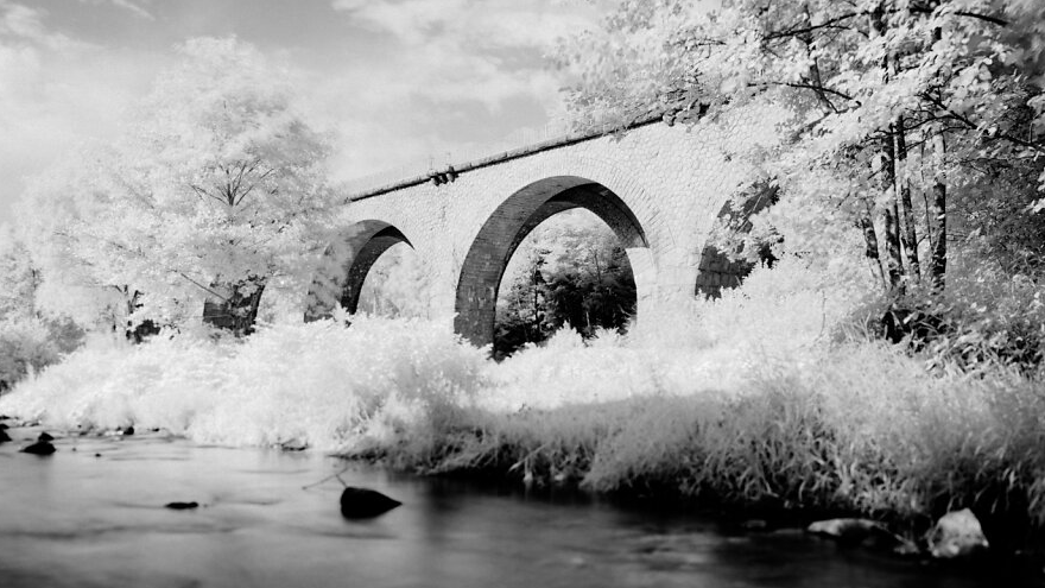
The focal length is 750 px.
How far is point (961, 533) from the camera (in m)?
3.629
